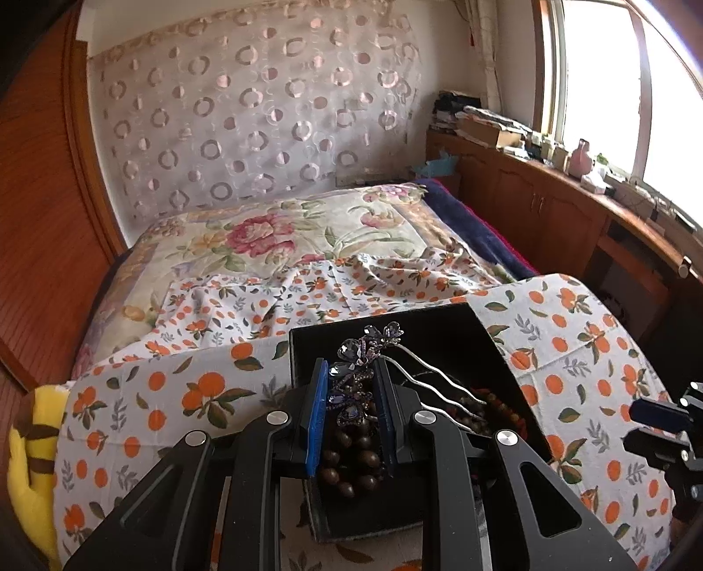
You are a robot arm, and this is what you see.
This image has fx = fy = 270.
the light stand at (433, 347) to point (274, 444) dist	Light stand not visible
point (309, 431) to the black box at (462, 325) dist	14.2 centimeters
